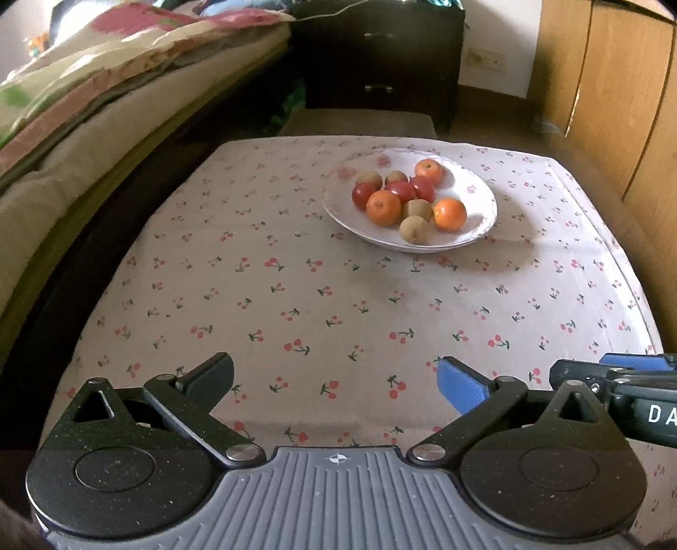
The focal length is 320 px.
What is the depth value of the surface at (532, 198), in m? 0.353 m
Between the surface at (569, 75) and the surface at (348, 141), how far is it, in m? 1.064 m
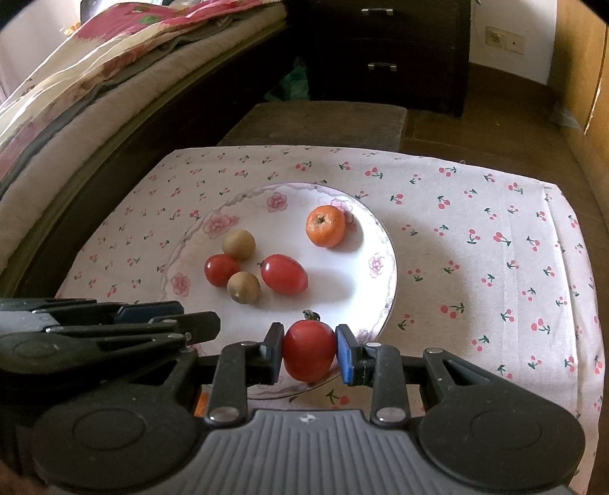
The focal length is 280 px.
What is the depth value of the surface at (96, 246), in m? 0.306 m
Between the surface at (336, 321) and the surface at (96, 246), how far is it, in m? 0.330 m
